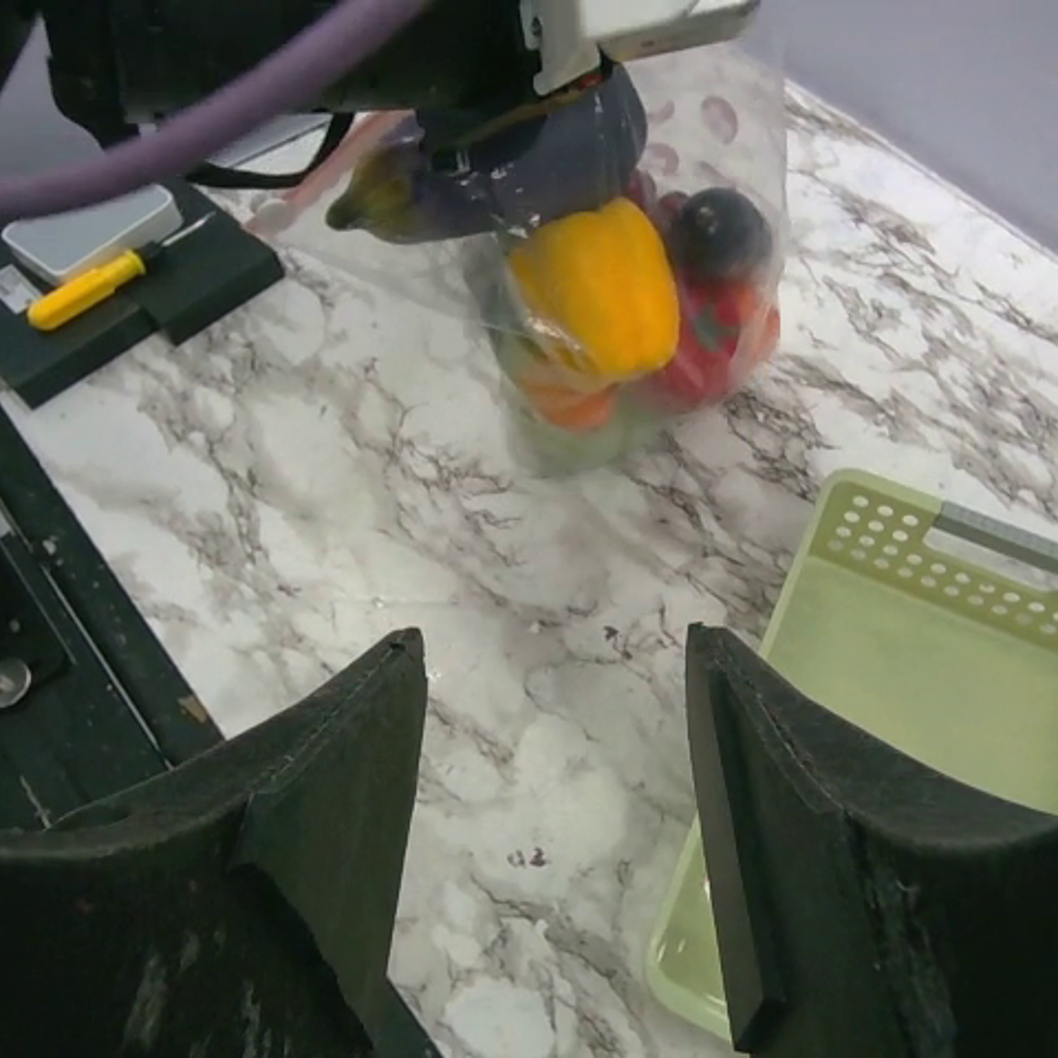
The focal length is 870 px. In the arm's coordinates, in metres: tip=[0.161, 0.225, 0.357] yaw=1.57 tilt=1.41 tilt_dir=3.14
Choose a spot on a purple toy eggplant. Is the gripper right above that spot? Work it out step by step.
Purple toy eggplant: pixel (565, 164)
Going straight down, the gripper lands at: (554, 920)
Gap right in the picture ≈ -0.001 m
Gap up in the picture ≈ 0.232 m
Picture right, in the arm's axes = (cos(yaw), sin(yaw)) = (cos(1.57), sin(1.57)) = (0.001, 1.000)
Picture up, in the arm's axes = (-sin(yaw), cos(yaw)) = (-1.000, 0.001)
Move = gap right × picture right + gap up × picture up = -0.001 × (0.001, 1.000) + 0.232 × (-1.000, 0.001) = (-0.232, -0.001) m
New position = tip + move = (0.161, 0.225) + (-0.232, -0.001) = (-0.071, 0.224) m
Length of the move = √((-0.232)² + (-0.001)²) = 0.232 m
Lined up (within 0.02 m)? 0.232 ≥ 0.02, so no
